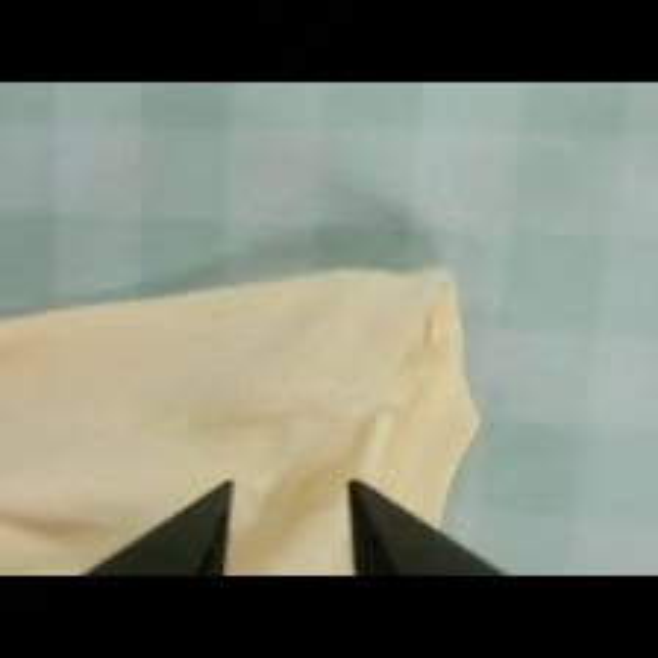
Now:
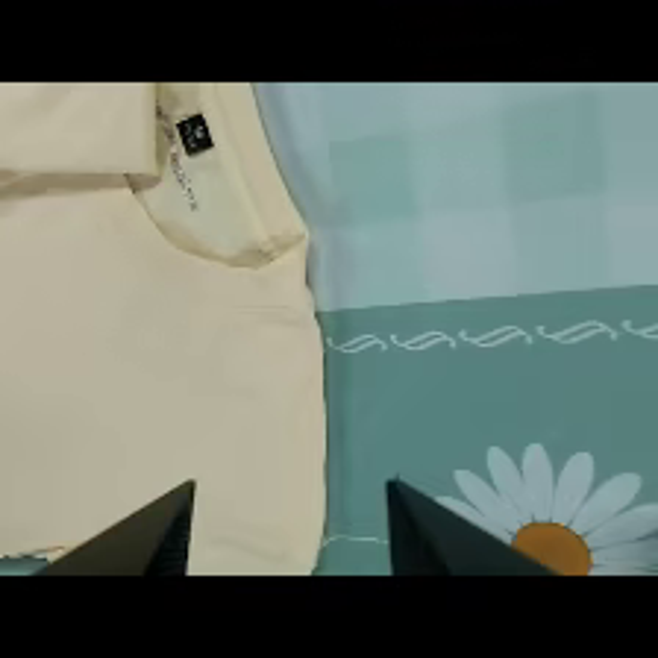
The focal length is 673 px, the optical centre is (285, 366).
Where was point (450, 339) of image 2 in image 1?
out of view
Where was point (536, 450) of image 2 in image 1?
out of view
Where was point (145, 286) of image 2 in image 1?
out of view
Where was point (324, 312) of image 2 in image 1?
out of view
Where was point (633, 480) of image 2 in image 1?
out of view
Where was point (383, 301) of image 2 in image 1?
out of view
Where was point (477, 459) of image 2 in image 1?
out of view
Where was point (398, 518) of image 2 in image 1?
on the gripper
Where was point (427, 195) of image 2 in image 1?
out of view
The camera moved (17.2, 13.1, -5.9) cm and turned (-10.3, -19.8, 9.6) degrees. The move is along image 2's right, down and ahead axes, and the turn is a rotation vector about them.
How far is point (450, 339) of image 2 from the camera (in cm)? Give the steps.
Match in image 1: out of view, so can't triangulate
Depth by eye ≈ 33.0 cm
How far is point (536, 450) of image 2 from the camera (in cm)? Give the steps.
Match in image 1: out of view, so can't triangulate
Depth by eye ≈ 32.8 cm
